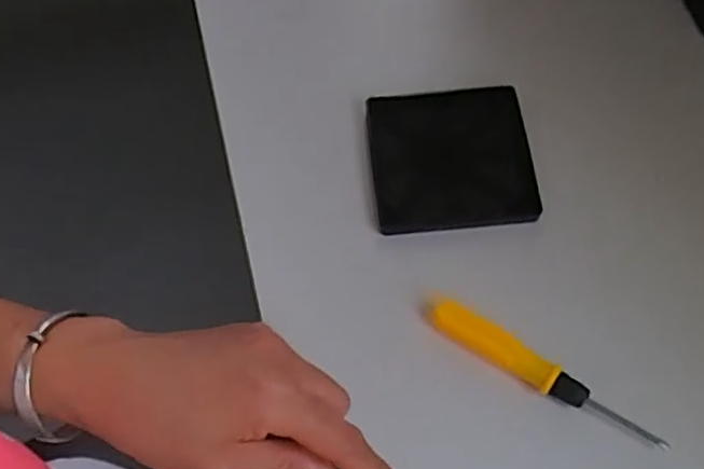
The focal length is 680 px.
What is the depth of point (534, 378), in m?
0.352
